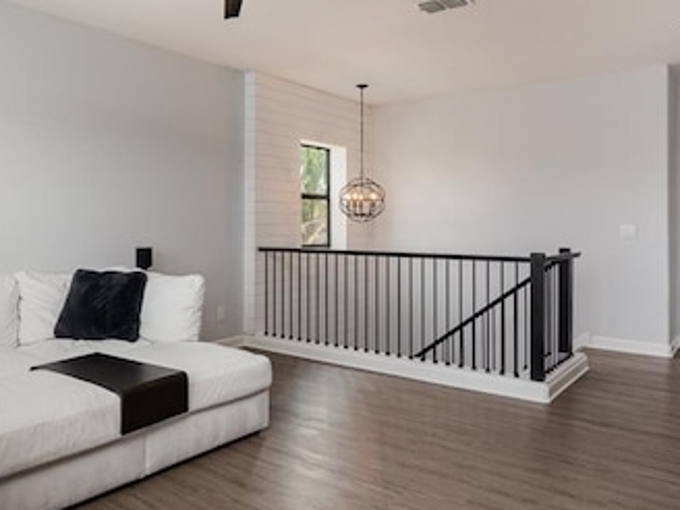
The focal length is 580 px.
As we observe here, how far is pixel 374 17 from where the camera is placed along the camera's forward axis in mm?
4270

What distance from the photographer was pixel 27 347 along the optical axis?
349 centimetres

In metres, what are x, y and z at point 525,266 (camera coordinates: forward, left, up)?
(6.80, -2.02, -0.11)

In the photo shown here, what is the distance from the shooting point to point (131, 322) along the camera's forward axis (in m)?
3.71

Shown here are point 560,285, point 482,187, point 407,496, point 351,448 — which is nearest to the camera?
point 407,496

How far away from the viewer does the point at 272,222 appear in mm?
6097

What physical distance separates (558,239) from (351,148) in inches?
103

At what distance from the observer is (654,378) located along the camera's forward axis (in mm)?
5170

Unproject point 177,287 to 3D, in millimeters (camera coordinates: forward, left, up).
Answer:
(3800, 1108, -211)

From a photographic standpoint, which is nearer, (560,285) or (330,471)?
(330,471)

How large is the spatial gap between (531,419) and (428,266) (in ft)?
12.3

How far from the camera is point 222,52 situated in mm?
5070

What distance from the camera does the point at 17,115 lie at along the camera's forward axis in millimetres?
3865

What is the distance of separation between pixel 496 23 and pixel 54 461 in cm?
415

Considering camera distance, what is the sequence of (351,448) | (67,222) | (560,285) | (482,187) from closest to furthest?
1. (351,448)
2. (67,222)
3. (560,285)
4. (482,187)

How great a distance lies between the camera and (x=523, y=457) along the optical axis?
3.36 m

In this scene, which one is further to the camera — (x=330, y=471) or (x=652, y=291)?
(x=652, y=291)

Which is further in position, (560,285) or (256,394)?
(560,285)

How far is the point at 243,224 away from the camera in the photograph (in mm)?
5841

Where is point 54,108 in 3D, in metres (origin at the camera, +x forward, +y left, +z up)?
(4.10, 2.16, 1.11)

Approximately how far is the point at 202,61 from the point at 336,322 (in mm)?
3023

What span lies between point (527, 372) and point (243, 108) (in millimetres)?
3597

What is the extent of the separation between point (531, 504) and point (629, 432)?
135cm
